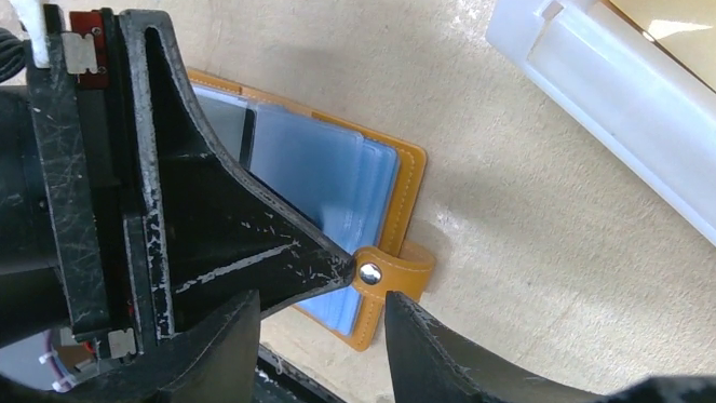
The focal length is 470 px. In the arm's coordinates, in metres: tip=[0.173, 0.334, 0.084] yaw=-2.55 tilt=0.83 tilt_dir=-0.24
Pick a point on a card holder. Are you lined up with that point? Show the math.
Card holder: at (389, 255)
Where the gripper would land if it went straight down: (395, 266)
Offset right in the picture: about -0.003 m
Offset up in the picture: about 0.004 m
Picture right, in the arm's axes = (cos(yaw), sin(yaw)) = (cos(-2.55), sin(-2.55)) = (-0.830, -0.558)
Picture up, in the arm's axes = (-sin(yaw), cos(yaw)) = (0.558, -0.830)
Move = offset right * picture right + offset up * picture up = -0.003 * (-0.830, -0.558) + 0.004 * (0.558, -0.830) = (0.005, -0.002) m
Goal = tip + move = (0.173, 0.334) + (0.005, -0.002) = (0.178, 0.332) m
Length of the move = sqrt(0.005^2 + (-0.002)^2) = 0.005 m
Lined up (within 0.02 m)? 0.005 < 0.02, so yes
